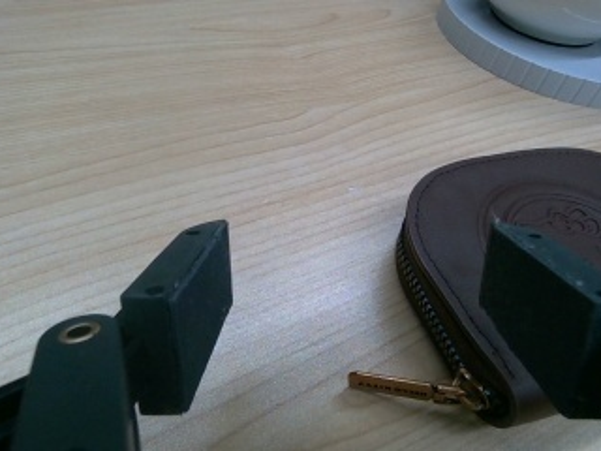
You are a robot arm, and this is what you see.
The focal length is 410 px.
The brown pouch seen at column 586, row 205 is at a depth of 14.1 cm.
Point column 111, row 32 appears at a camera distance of 23.6 cm.
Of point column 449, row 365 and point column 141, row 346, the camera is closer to point column 141, row 346.
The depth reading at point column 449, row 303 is 11.5 cm.
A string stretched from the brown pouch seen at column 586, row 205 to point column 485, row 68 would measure 14.1 cm.
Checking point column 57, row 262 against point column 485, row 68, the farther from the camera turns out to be point column 485, row 68.
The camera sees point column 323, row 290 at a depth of 14.2 cm.
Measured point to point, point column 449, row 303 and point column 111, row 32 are 23.4 cm apart.
